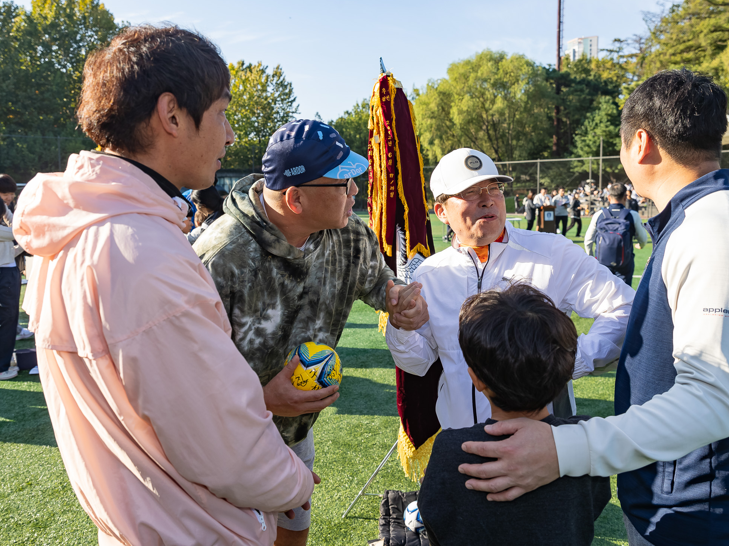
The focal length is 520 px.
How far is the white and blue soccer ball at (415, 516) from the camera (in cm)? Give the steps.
Edges: (410, 502), (419, 533)
Physical span ≈ 18.9 cm
Span in the image = √((419 - 410)² + (533 - 502)²) = 32 px
Depth = focal length · physical span / span in the image = 520 · 18.9 / 32 = 307.1 cm
